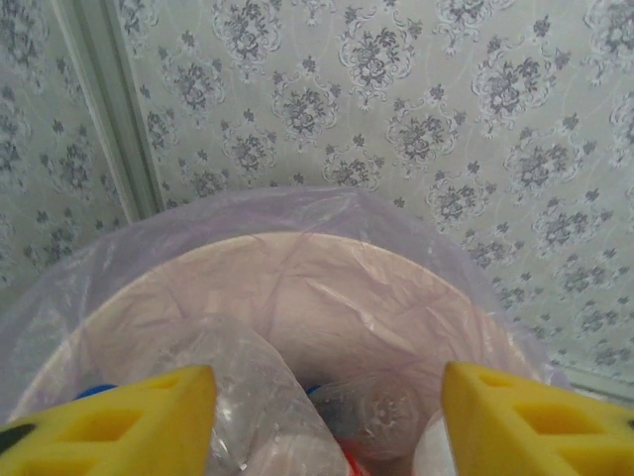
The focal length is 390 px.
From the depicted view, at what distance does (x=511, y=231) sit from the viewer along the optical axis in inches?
16.71

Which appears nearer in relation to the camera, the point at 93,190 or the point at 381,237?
the point at 381,237

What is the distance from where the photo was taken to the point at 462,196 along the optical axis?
1.342ft

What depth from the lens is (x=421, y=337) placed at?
0.904 ft

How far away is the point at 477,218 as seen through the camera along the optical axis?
423 mm

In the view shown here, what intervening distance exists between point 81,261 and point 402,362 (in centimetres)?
22.9

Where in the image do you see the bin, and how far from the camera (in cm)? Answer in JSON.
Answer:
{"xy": [327, 288], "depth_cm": 28.7}

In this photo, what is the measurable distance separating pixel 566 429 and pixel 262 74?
36.4 cm

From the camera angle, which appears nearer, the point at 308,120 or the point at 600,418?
the point at 600,418

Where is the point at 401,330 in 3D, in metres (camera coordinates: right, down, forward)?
(0.059, 0.068, 0.287)

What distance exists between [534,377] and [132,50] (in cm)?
43.0

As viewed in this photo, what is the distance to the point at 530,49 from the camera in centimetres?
30.0

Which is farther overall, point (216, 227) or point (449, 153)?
point (449, 153)

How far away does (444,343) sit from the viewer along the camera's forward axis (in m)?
0.26

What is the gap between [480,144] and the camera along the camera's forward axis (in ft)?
1.19

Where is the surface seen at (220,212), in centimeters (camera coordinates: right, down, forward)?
(-6.0, -1.5, 23.1)

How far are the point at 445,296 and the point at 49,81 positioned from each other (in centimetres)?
37.2

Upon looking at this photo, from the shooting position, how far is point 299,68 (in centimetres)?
35.3
